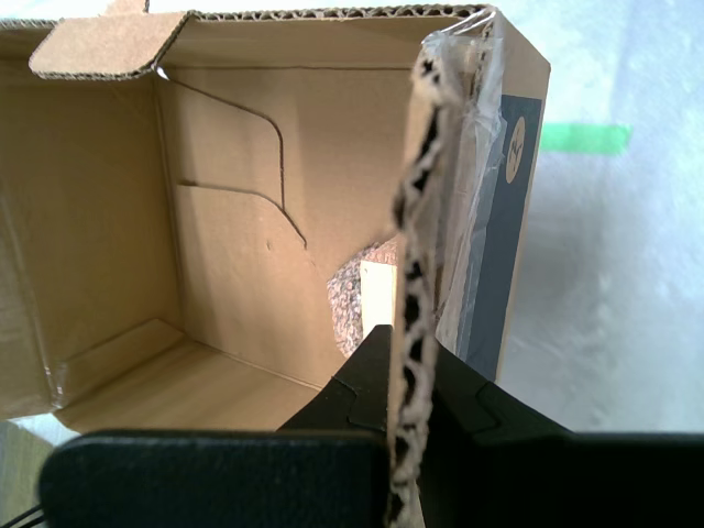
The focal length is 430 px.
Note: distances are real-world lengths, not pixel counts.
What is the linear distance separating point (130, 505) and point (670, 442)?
0.148 ft

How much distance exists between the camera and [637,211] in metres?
0.22

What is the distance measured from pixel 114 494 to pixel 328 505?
1.8cm

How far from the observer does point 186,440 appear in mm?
34

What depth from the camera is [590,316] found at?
0.23 m

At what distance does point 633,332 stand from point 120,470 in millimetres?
251

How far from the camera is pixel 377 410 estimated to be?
0.204 ft

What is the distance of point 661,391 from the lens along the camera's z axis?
0.743 ft

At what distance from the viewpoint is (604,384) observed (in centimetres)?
23.3

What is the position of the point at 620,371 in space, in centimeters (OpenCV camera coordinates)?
(14.4, 5.8, 22.9)

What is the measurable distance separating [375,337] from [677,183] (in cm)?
20.7

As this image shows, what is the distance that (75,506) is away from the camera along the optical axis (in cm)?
3.5

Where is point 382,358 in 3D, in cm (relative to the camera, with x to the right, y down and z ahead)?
(0.5, 1.8, 8.2)

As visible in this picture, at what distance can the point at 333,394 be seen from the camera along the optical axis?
6.7 centimetres

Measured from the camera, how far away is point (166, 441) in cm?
3.4

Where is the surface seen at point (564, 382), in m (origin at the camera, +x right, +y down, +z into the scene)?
(0.121, 0.068, 0.244)
